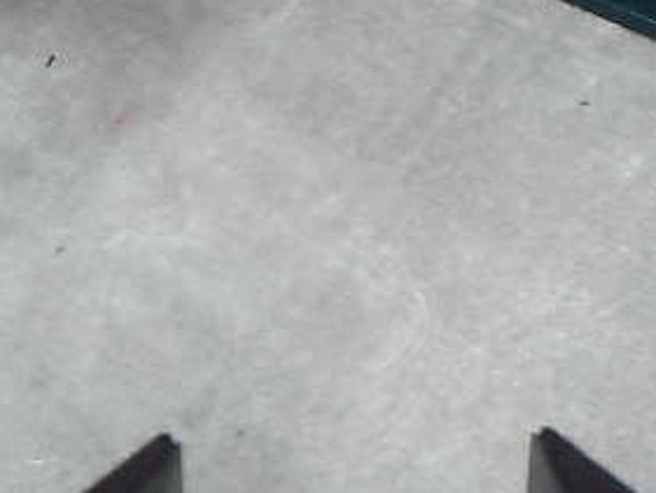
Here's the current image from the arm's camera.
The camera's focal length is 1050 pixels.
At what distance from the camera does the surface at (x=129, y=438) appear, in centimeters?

~32.7 cm

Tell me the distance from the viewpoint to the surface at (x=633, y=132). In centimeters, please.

~30.7 cm

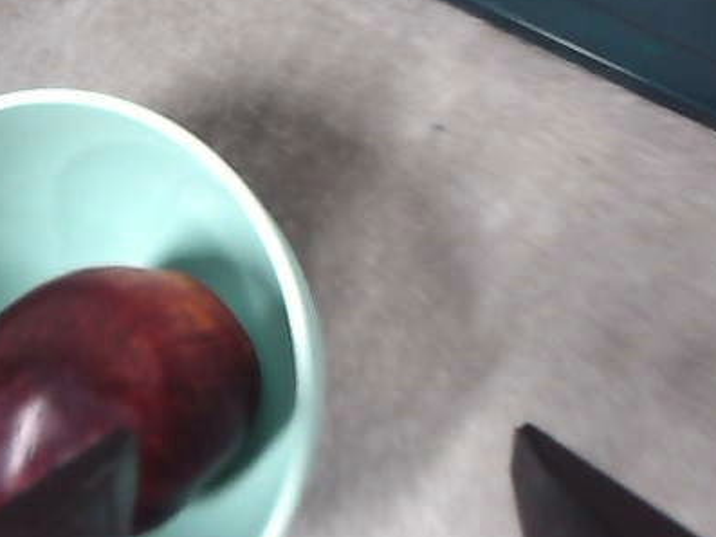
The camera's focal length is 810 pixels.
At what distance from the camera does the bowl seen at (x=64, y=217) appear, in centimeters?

~21.4 cm

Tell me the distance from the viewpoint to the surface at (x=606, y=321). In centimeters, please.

~18.6 cm

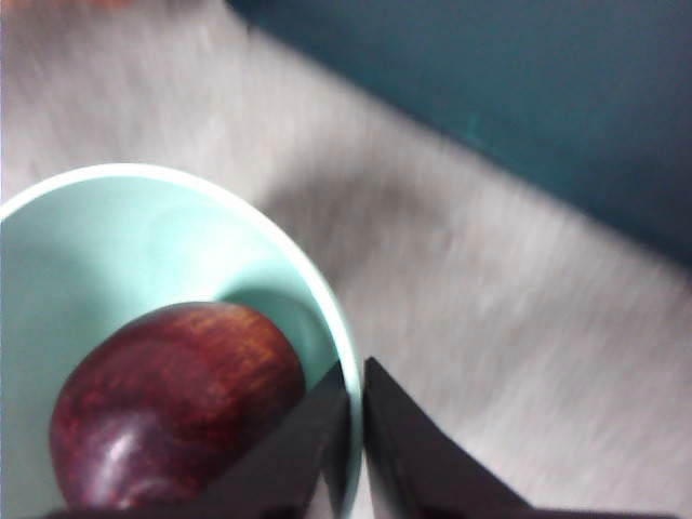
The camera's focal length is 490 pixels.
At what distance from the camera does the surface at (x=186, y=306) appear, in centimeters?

~13.7 cm

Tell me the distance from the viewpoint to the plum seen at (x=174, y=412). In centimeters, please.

~11.4 cm

